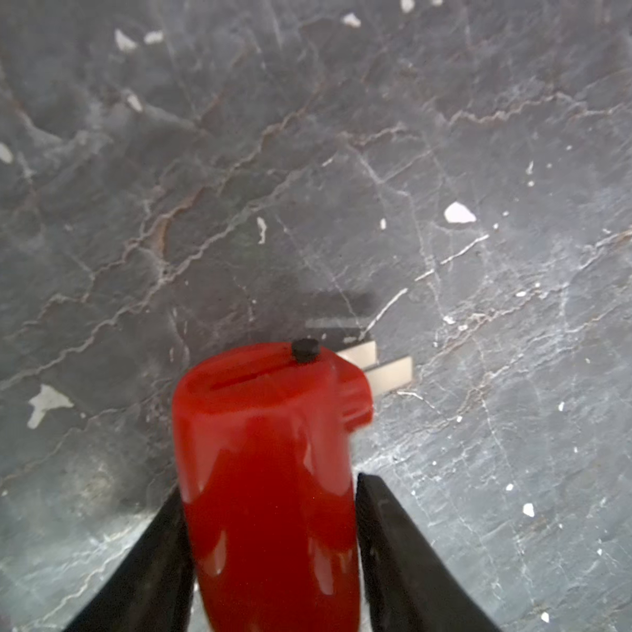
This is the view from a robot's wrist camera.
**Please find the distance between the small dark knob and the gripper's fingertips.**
0.043 m.

